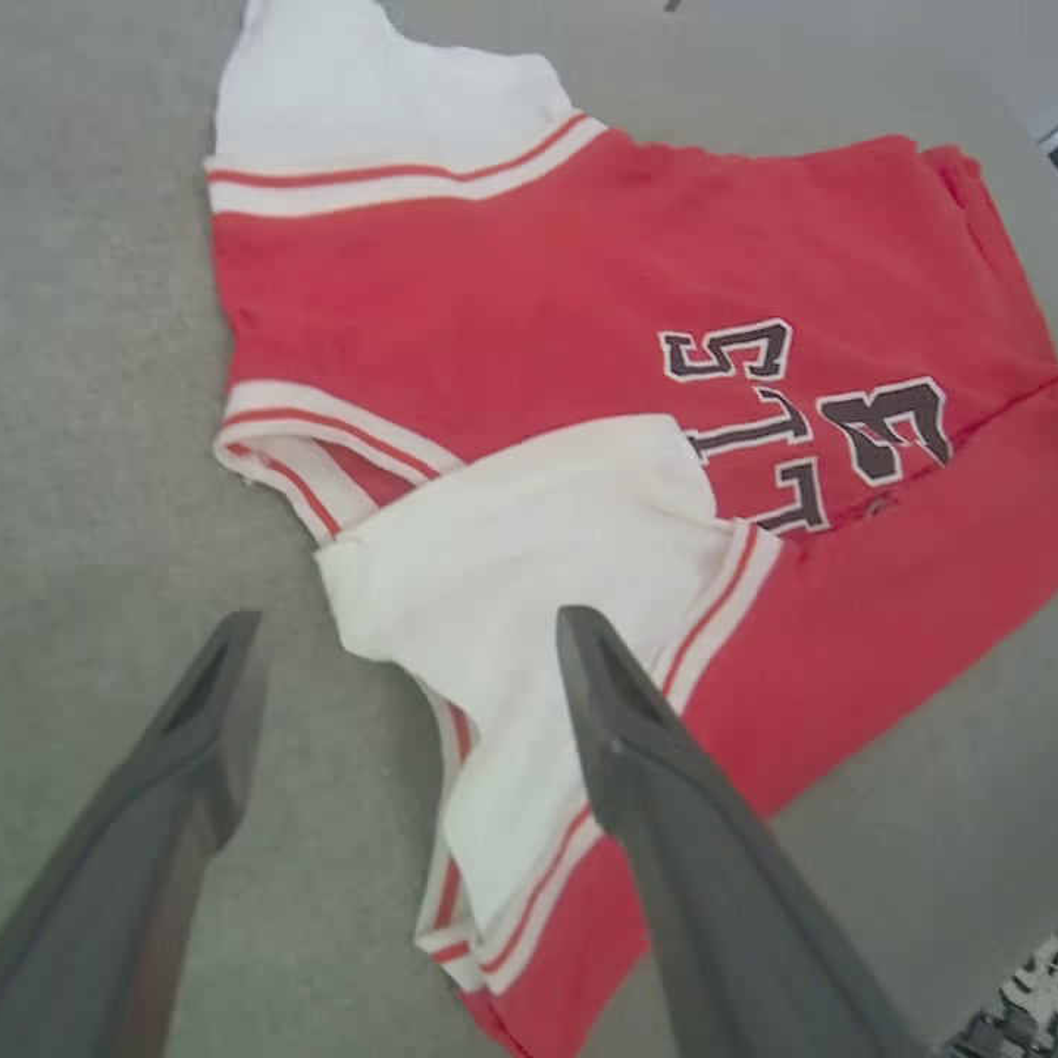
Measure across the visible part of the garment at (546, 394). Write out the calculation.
Actual span ≈ 32.8 cm
Endpoints: (232, 54), (866, 741)
Apparent span = √((866 − 232)² + (741 − 54)²) = 935 px
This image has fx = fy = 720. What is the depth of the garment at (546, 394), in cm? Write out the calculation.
Distance from the camera = focal length × actual span ÷ apparent span = 720 × 32.8 ÷ 935 = 25.3 cm
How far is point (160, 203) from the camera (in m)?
0.223
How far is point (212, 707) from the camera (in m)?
0.089
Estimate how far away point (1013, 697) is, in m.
0.288
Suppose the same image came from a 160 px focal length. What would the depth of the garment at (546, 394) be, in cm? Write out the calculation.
Distance from the camera = focal length × actual span ÷ apparent span = 160 × 32.8 ÷ 935 = 5.6 cm
